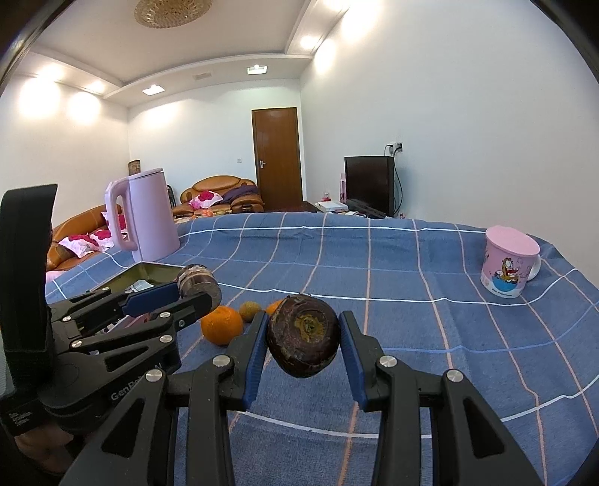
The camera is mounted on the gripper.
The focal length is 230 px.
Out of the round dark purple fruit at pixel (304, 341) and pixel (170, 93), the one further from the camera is pixel (170, 93).
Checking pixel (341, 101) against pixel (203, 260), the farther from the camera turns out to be pixel (341, 101).
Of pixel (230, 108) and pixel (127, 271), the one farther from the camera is pixel (230, 108).
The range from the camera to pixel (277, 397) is 16.5 centimeters.
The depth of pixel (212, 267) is 40.7 centimeters.
